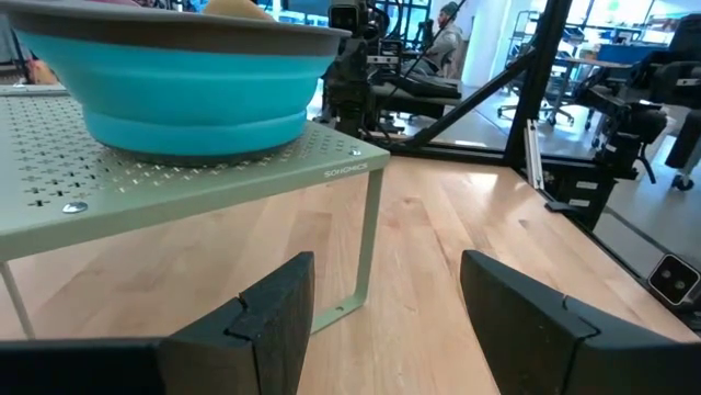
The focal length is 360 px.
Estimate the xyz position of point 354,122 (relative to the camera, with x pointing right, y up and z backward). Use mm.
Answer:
(3, 167, -748)

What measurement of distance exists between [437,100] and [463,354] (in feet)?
3.018

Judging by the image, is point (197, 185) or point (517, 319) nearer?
point (517, 319)

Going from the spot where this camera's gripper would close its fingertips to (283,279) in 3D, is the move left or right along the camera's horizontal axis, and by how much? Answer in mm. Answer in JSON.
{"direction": "left", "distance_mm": 27}

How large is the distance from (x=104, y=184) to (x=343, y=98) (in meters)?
0.586

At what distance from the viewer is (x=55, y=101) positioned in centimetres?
31.4

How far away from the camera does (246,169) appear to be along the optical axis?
0.703 ft

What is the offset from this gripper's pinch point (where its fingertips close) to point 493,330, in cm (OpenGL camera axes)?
(2.4, -1.2, 2.3)

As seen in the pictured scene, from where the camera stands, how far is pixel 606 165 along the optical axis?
0.776 meters

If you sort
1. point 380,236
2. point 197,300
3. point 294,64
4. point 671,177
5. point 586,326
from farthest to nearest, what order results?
point 671,177, point 380,236, point 197,300, point 294,64, point 586,326

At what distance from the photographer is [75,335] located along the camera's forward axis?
276 millimetres

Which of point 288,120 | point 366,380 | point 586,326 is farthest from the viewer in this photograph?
point 366,380

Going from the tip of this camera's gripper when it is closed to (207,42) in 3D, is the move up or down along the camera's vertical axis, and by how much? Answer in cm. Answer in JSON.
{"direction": "up", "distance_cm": 8.8}

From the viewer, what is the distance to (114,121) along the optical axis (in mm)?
183

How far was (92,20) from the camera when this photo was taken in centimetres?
13.7

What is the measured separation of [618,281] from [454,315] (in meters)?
0.230

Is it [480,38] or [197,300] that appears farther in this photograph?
[480,38]

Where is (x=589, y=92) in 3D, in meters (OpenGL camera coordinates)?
(0.620, 0.285, -0.919)

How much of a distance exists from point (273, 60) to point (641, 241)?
290.2 cm

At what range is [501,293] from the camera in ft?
0.269

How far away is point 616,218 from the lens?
2.604m

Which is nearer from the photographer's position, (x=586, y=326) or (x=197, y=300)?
(x=586, y=326)

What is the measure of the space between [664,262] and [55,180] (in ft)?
1.772

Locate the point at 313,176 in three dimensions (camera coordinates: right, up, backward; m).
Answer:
(-0.025, 0.017, -0.230)

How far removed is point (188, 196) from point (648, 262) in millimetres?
2658

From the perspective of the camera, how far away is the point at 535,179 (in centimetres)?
67.8

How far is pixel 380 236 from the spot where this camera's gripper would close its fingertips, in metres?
0.347
